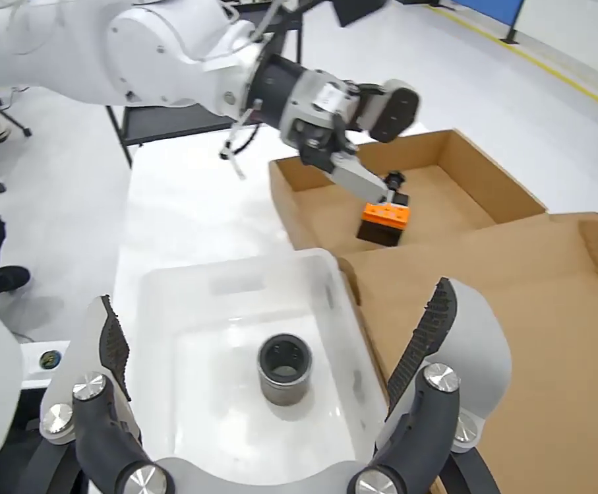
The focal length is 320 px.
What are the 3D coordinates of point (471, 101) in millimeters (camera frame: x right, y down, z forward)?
(1211, -1029, 2412)

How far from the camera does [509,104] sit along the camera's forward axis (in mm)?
2389

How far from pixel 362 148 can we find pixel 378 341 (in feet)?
1.117

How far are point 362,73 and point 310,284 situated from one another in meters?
2.864

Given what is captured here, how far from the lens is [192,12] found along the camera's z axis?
0.283 metres

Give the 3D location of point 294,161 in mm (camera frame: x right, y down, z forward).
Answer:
(-16, -132, 517)

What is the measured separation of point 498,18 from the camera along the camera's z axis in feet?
11.053

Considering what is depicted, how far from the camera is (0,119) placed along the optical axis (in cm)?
223.6

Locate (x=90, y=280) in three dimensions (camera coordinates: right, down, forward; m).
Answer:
(-0.890, 0.144, 1.257)

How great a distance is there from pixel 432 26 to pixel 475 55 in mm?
832

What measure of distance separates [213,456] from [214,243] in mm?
282

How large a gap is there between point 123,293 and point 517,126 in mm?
2562

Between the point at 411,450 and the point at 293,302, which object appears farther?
the point at 293,302

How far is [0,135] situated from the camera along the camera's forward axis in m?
2.086

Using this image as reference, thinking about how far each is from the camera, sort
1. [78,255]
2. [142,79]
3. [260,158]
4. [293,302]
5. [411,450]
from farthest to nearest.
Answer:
[78,255] > [260,158] > [293,302] > [142,79] > [411,450]

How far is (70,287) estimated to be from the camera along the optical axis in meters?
1.222

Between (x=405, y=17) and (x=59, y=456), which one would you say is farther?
(x=405, y=17)

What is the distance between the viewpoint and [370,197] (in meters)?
0.279

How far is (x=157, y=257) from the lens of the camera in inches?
17.77

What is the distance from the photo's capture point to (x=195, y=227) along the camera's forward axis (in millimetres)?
493

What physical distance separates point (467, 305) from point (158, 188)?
570mm

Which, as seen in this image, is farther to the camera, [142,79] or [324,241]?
[324,241]

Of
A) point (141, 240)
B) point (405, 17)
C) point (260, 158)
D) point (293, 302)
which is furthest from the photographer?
point (405, 17)
